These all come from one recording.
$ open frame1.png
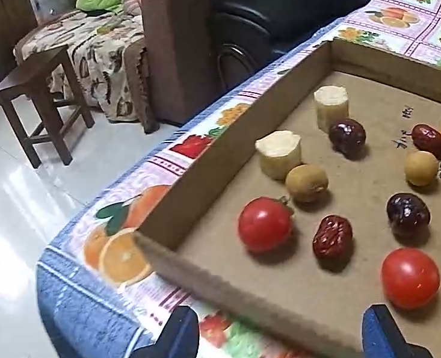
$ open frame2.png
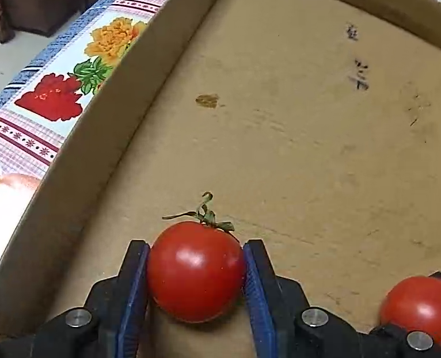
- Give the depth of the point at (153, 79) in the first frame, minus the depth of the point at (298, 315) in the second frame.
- 1496 millimeters.
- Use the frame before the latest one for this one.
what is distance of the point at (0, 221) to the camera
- 1534 millimeters.
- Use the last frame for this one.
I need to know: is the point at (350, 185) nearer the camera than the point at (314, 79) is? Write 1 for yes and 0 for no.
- 1
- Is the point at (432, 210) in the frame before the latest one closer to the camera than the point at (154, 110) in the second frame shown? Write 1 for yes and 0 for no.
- 0
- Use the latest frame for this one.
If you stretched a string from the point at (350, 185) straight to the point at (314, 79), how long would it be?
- 68 millimeters.
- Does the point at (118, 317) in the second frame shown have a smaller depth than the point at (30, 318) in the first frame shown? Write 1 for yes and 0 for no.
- 1
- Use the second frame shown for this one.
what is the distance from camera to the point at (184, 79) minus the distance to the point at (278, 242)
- 38 millimeters.
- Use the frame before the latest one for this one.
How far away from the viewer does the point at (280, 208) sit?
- 218 millimeters.
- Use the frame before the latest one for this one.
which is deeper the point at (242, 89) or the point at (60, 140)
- The point at (60, 140).
